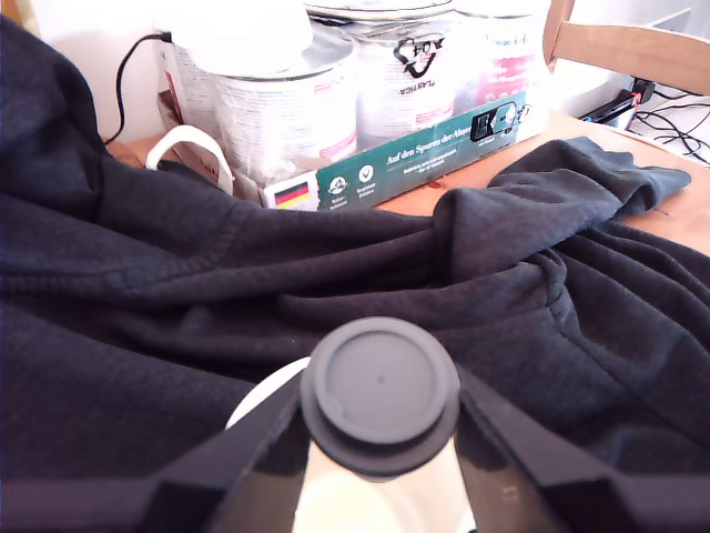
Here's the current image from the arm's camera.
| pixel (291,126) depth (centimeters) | 34 |
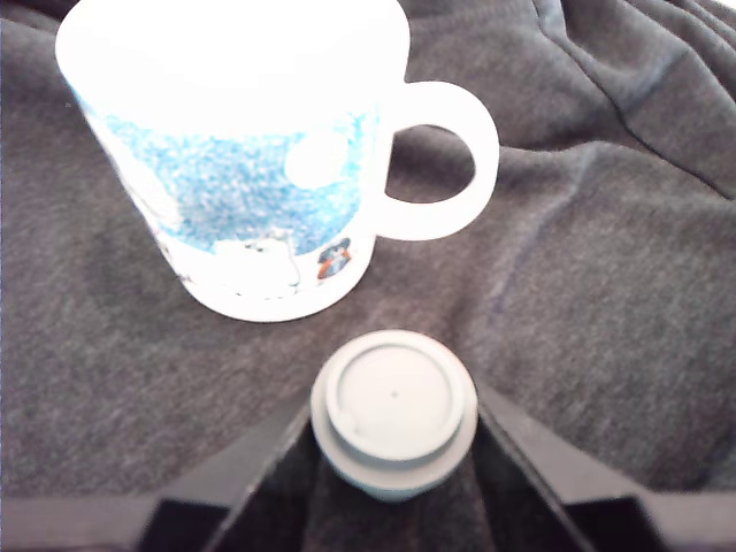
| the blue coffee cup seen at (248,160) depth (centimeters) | 11 |
